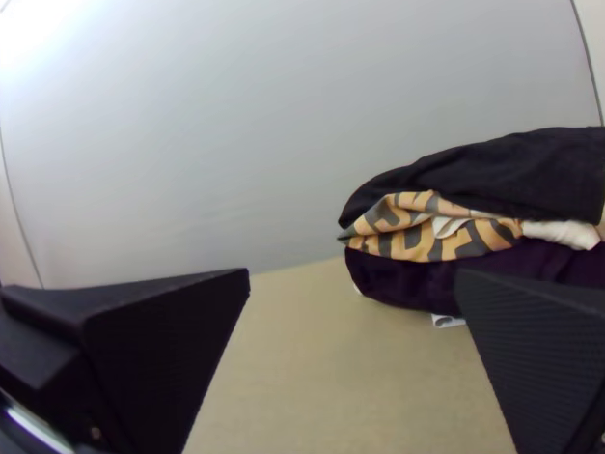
**Not the pixel distance, the real one: how far is the point at (359, 161) from the point at (541, 199)? Answer in inches. Leave out the unit.**
17.5

**How far from the camera would you say the point at (179, 192) is? Answer in inches. Leave out the unit.**
29.6

**What's the straight distance from the point at (454, 106) over to the point at (206, 263)? Answer in inches. Leave out the unit.**
26.1

**Could you figure out which of the point at (206, 263) and the point at (454, 106) is farther away?**
point at (206, 263)

**Would you say the point at (247, 79) sits under 60 inches away from the camera? Return a boolean.**
True

**In this image, which is closer: the point at (359, 161) or the point at (541, 199)?**
point at (541, 199)

**How far is the point at (247, 79) away from the point at (302, 31)? Answer in inches. Leave out the unit.**
6.0

